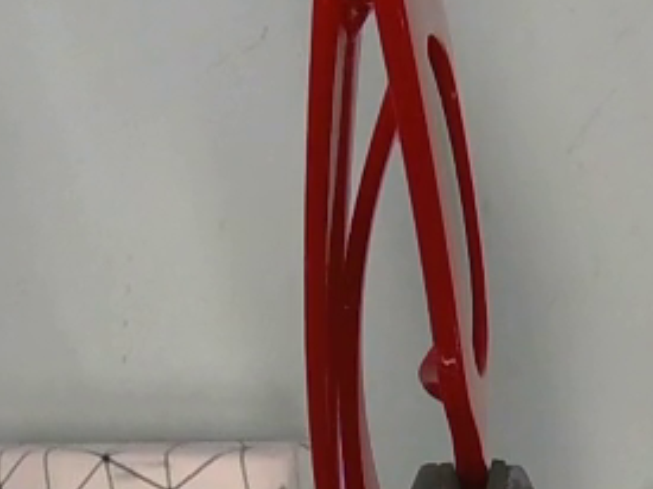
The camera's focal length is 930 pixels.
Input: what is distance of point (428, 108) to the camera
(A) 0.039 meters (B) 0.071 meters (C) 0.129 meters (D) 0.021 meters
Output: (C) 0.129 meters
Input: point (212, 86) further than 0.26 meters from cam
(A) Yes (B) No
Output: (A) Yes
Input: Report the point-to-point distance between point (176, 354) and point (428, 108).
(A) 1.200 meters (B) 0.615 meters (C) 2.338 meters (D) 0.316 meters
Output: (D) 0.316 meters
Input: Tell me the distance between point (150, 36) and point (269, 10).
(A) 0.031 meters (B) 0.113 meters (C) 0.059 meters
Output: (C) 0.059 meters
Input: Under 0.93 meters from the camera, point (176, 354)?
(A) No (B) Yes
Output: (B) Yes
Input: What is the depth value of point (376, 281)?
(A) 0.258 meters (B) 0.112 meters (C) 0.392 meters (D) 0.170 meters
Output: (C) 0.392 meters
Input: How far is point (150, 36) from me, looking through this camera?
(A) 2.028 meters (B) 0.956 meters (C) 0.450 meters (D) 0.212 meters
Output: (C) 0.450 meters
Input: distance camera point (51, 143)
(A) 3.593 meters (B) 1.820 meters (C) 0.922 meters (D) 0.467 meters
Output: (D) 0.467 meters
